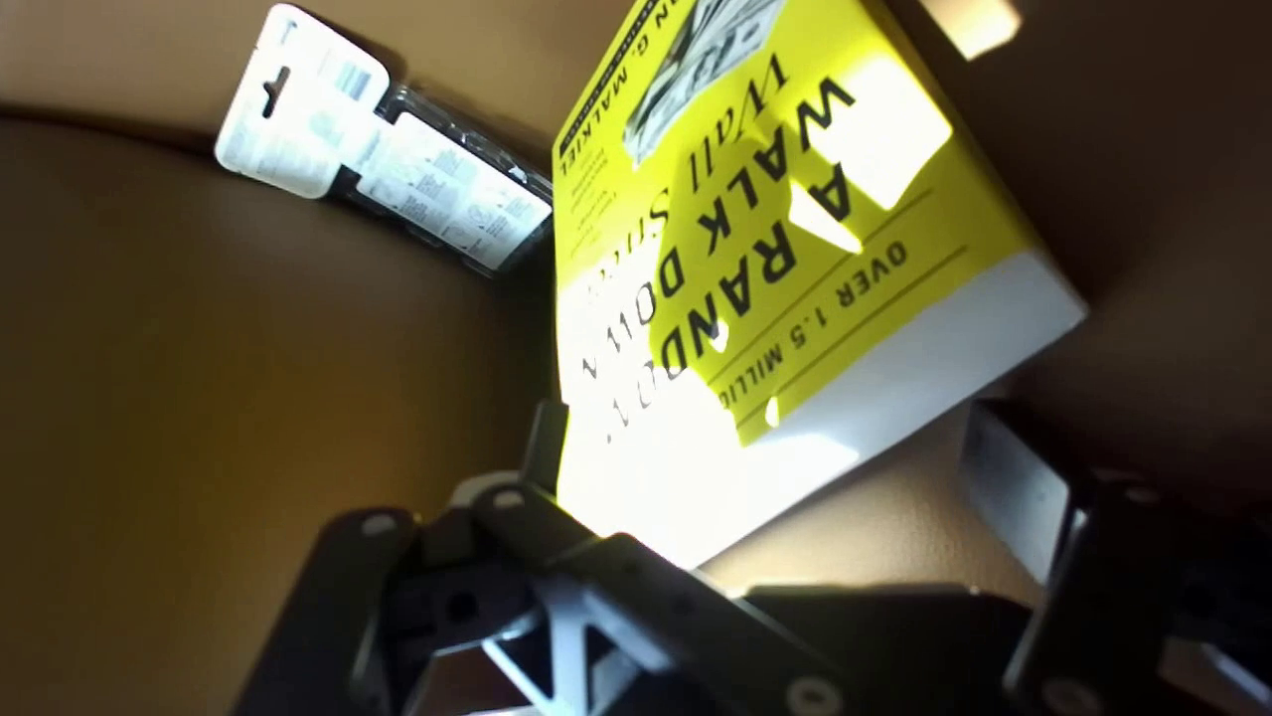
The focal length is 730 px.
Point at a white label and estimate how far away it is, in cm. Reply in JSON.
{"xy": [448, 192], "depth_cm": 41.0}
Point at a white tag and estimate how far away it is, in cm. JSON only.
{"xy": [289, 147], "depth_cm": 38.7}
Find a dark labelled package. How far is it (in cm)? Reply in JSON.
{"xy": [333, 132], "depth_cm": 38.3}
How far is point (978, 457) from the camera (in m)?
0.144
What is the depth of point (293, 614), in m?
0.090
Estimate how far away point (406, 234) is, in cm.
43.6
